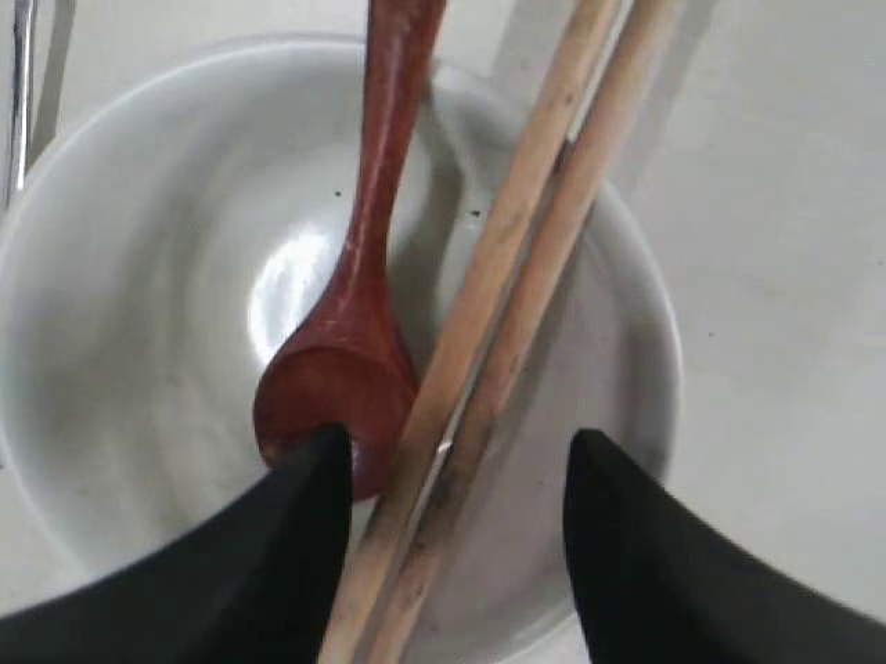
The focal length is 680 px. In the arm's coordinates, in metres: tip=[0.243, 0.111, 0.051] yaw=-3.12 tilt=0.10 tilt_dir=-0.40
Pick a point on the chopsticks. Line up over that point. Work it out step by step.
Chopsticks: pixel (533, 263)
Spot straight below the gripper: (455, 454)
Offset right in the image ≈ 0.013 m
Offset up in the image ≈ 0.039 m
Image right, in the arm's axes = (cos(yaw), sin(yaw)) = (cos(-3.12), sin(-3.12)) = (-1.000, -0.022)
Image up, in the arm's axes = (-sin(yaw), cos(yaw)) = (0.022, -1.000)
Move = offset right × image right + offset up × image up = 0.013 × (-1.000, -0.022) + 0.039 × (0.022, -1.000) = (-0.012, -0.039) m
Goal = tip + move = (0.243, 0.111) + (-0.012, -0.039) = (0.231, 0.072) m
Length of the move = √((-0.012)² + (-0.039)²) = 0.041 m
Lined up already (within 0.02 m)? 0.041 ≥ 0.02, so no
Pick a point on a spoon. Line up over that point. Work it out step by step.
Spoon: pixel (346, 375)
Spot straight below the gripper: (455, 454)
Offset right in the image ≈ -0.026 m
Offset up in the image ≈ 0.008 m
Image right, in the arm's axes = (cos(yaw), sin(yaw)) = (cos(-3.12), sin(-3.12)) = (-1.000, -0.022)
Image up, in the arm's axes = (-sin(yaw), cos(yaw)) = (0.022, -1.000)
Move = offset right × image right + offset up × image up = -0.026 × (-1.000, -0.022) + 0.008 × (0.022, -1.000) = (0.026, -0.007) m
Goal = tip + move = (0.243, 0.111) + (0.026, -0.007) = (0.269, 0.104) m
Length of the move = √(0.026² + (-0.007)²) = 0.027 m
Lined up already (within 0.02 m)? 0.027 ≥ 0.02, so no
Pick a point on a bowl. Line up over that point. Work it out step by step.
Bowl: pixel (125, 277)
Spot straight below the gripper: (455, 454)
Offset right in the image ≈ -0.073 m
Offset up in the image ≈ 0.028 m
Image right, in the arm's axes = (cos(yaw), sin(yaw)) = (cos(-3.12), sin(-3.12)) = (-1.000, -0.022)
Image up, in the arm's axes = (-sin(yaw), cos(yaw)) = (0.022, -1.000)
Move = offset right × image right + offset up × image up = -0.073 × (-1.000, -0.022) + 0.028 × (0.022, -1.000) = (0.074, -0.026) m
Goal = tip + move = (0.243, 0.111) + (0.074, -0.026) = (0.317, 0.085) m
Length of the move = √(0.074² + (-0.026)²) = 0.078 m
Lined up already (within 0.02 m)? 0.078 ≥ 0.02, so no
